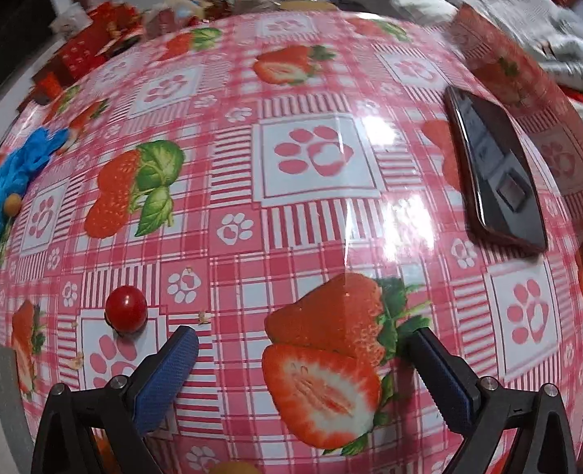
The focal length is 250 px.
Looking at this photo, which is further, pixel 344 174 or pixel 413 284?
pixel 344 174

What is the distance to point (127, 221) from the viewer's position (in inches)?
5.61

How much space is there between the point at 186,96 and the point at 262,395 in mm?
237

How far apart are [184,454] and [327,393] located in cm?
8.6

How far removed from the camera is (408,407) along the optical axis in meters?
0.091

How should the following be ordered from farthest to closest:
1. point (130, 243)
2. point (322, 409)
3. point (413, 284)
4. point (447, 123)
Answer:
1. point (447, 123)
2. point (130, 243)
3. point (413, 284)
4. point (322, 409)

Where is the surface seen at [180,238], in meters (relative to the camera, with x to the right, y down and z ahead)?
(-0.063, 0.000, 0.134)

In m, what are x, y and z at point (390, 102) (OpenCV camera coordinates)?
(0.077, -0.108, 0.170)

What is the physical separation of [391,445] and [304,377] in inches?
2.28

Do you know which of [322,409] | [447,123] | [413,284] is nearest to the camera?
[322,409]

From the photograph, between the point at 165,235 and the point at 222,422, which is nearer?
the point at 222,422

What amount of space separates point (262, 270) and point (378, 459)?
114 millimetres

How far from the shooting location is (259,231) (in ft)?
0.432

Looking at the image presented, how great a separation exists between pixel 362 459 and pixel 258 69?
0.967ft

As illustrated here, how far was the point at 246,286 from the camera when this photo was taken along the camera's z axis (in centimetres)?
12.1

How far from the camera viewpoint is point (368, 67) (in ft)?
0.631

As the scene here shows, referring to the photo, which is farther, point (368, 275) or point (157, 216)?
point (157, 216)

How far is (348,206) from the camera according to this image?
13.3cm

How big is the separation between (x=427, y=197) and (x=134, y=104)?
0.916 feet

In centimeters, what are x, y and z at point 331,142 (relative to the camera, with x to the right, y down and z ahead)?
(2.5, -6.1, 15.3)

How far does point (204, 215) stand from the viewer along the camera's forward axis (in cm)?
13.8

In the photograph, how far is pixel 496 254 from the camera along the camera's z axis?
11.7 cm

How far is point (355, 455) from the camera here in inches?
3.28
